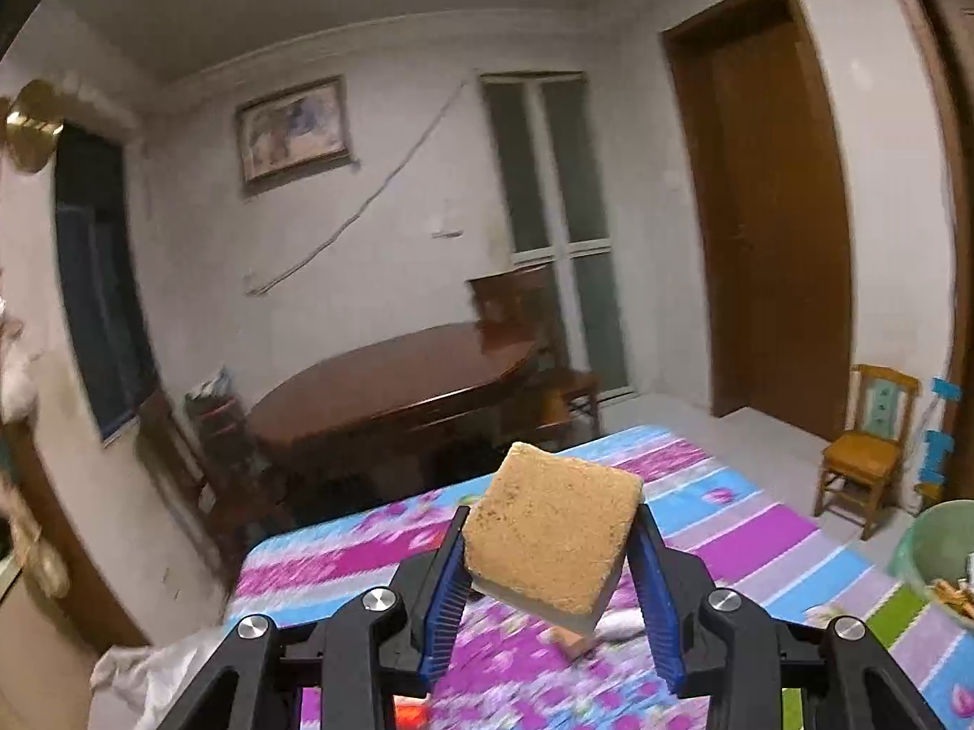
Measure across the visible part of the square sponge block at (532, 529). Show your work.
Real span ≈ 3.5 cm
Endpoints: (472, 509), (623, 559)
Span in pixels = √((623 − 472)² + (559 − 509)²) = 159 px
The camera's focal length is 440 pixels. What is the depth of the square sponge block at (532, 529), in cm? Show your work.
Distance = focal length × real span ÷ span in pixels = 440 × 3.5 ÷ 159 = 9.7 cm
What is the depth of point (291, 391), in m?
1.486
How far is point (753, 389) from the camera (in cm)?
214.4
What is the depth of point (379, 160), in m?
1.773
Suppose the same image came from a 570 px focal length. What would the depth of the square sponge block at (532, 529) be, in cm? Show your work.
Distance = focal length × real span ÷ span in pixels = 570 × 3.5 ÷ 159 = 12.5 cm
